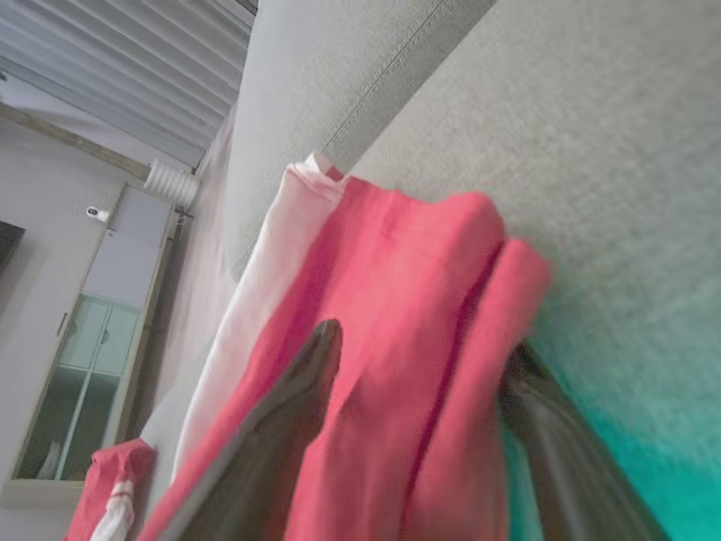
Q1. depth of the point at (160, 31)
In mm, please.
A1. ~3123 mm

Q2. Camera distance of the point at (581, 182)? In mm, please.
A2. ~95 mm

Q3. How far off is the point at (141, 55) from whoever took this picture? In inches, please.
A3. ~127.5 in

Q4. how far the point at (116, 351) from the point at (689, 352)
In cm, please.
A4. ~252.5 cm

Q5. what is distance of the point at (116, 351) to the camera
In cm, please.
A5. ~213.4 cm

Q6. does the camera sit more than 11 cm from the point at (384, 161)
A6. Yes

